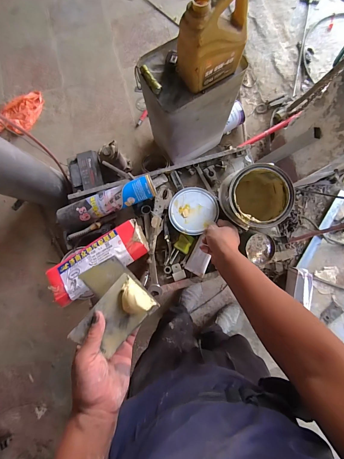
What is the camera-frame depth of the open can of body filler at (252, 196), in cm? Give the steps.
Opposite edges: (218, 196), (294, 196)
True span across the line of sight ≈ 20.1 cm
Span in pixels = 294 - 218 = 76 px
Focal length ≈ 240 px
Distance = focal length * true span / span in pixels = 240 * 20.1 / 76 = 63.5 cm
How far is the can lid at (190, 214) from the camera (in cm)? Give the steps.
Opposite edges: (167, 212), (219, 211)
True span across the line of sight ≈ 14.7 cm
Span in pixels = sqrt((219 - 167)^2 + (212 - 211)^2) = 52 px
Distance = focal length * true span / span in pixels = 240 * 14.7 / 52 = 67.8 cm
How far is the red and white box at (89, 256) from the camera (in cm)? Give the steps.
Opposite edges: (52, 293), (143, 232)
True span across the line of sight ≈ 28.7 cm
Span in pixels = sqrt((143 - 52)^2 + (293 - 232)^2) = 110 px
Distance = focal length * true span / span in pixels = 240 * 28.7 / 110 = 62.6 cm
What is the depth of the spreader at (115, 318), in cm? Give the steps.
Opposite edges: (136, 281), (78, 346)
True span across the line of sight ≈ 14.0 cm
Span in pixels = sqrt((136 - 78)^2 + (346 - 281)^2) = 87 px
Distance = focal length * true span / span in pixels = 240 * 14.0 / 87 = 38.6 cm
